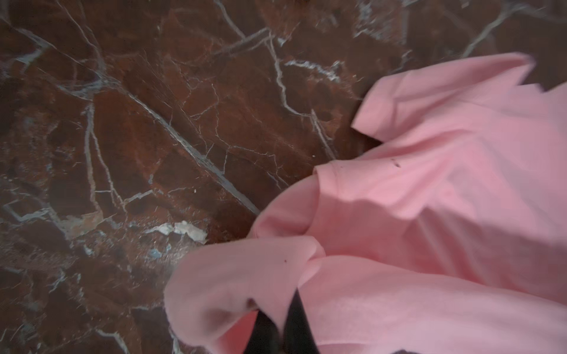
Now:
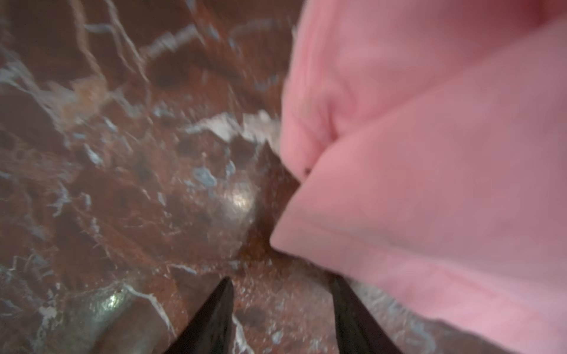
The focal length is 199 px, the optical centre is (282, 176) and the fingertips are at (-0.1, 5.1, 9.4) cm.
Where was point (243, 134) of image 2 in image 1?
[175, 231]
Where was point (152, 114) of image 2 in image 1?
[127, 226]
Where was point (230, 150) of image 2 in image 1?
[168, 238]
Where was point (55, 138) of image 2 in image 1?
[64, 244]
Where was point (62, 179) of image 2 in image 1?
[62, 267]
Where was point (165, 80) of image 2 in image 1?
[136, 211]
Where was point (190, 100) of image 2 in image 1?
[149, 219]
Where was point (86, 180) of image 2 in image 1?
[80, 265]
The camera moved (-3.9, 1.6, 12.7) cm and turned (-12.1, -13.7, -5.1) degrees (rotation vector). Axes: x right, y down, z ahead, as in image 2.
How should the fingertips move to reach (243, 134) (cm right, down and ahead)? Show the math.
Same point in image 1: (175, 231)
Lens distortion: small, but non-square pixels can throw off triangulation
Depth by eye ≈ 8.3 cm
Right of the camera ≈ -1.6 cm
Down from the camera ≈ -1.6 cm
From the fingertips = (right, down, depth) − fingertips = (-1.6, -1.6, 8.3) − (-0.1, 5.1, 9.4) = (-1.5, -6.7, -1.1) cm
Between the fingers? no
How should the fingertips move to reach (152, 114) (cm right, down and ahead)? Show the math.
Same point in image 1: (127, 226)
Lens distortion: small, but non-square pixels can throw off triangulation
Depth by eye ≈ 8.6 cm
Right of the camera ≈ -5.7 cm
Down from the camera ≈ -2.5 cm
From the fingertips = (right, down, depth) − fingertips = (-5.7, -2.5, 8.6) − (-0.1, 5.1, 9.4) = (-5.6, -7.6, -0.8) cm
Between the fingers? no
